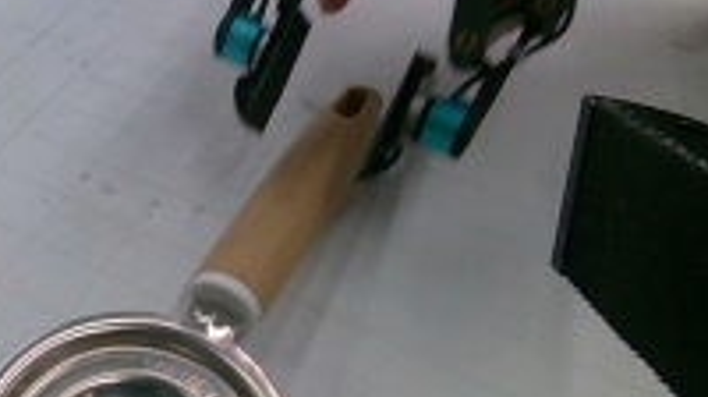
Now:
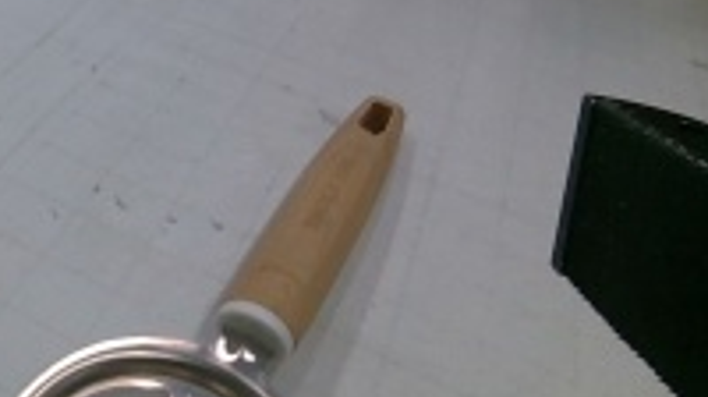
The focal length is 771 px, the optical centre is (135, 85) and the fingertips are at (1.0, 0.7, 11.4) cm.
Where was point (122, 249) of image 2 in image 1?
[107, 231]
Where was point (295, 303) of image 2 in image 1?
[262, 272]
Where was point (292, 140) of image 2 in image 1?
[274, 127]
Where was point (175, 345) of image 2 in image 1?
[152, 317]
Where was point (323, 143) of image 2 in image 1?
[302, 128]
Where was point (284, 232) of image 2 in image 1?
[257, 208]
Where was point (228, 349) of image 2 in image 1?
[200, 317]
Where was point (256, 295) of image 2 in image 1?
[226, 267]
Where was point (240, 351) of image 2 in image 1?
[210, 319]
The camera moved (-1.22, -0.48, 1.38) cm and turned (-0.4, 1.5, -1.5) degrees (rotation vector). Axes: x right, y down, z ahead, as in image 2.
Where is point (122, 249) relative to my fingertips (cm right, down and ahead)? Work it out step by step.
Same point in image 1: (107, 231)
Lens distortion: small
With the camera's turn undone = (107, 231) rotated by (0.4, -1.5, 1.5) degrees = (83, 225)
Parallax in x = 83 - 122 = -39 px
Pixels from centre = 83 - 135 = -52 px
Depth = (focal length * move right - pixels from centre * move ahead) / parallax = (771 * (-1.22) - (-52) * 1.38) / (-39) = (-940.62 - (-71.76)) / (-39) = -868.86 / (-39) = 22.3 cm
Right of the camera = (x - centre x) * depth / focal length = (122 - 135) * 22.3 / 771 = -0.4 cm
Down from the camera = (y - centre y) * depth / focal length = (249 - 85) * 22.3 / 771 = 4.7 cm
From the fingertips = (right, down, depth) - fingertips = (-0.4, 4.7, 22.3) - (1.0, 0.7, 11.4) = (-1.4, 4.0, 10.9) cm
Between the fingers? no
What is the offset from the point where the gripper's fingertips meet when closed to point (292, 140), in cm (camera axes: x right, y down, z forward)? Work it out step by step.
Same point in image 1: (274, 127)
Lens distortion: small
With the camera's turn undone = (274, 127) rotated by (0.4, -1.5, 1.5) degrees = (252, 125)
Parallax in x = 252 - 292 = -40 px
Pixels from centre = 252 - 135 = 117 px
Depth = (focal length * move right - pixels from centre * move ahead) / parallax = (771 * (-1.22) - 117 * 1.38) / (-40) = (-940.62 - 161.46) / (-40) = -1102.08 / (-40) = 27.6 cm
Right of the camera = (x - centre x) * depth / focal length = (292 - 135) * 27.6 / 771 = 5.6 cm
Down from the camera = (y - centre y) * depth / focal length = (140 - 85) * 27.6 / 771 = 2.0 cm
From the fingertips = (right, down, depth) - fingertips = (5.6, 2.0, 27.6) - (1.0, 0.7, 11.4) = (4.6, 1.3, 16.2) cm
Between the fingers? no
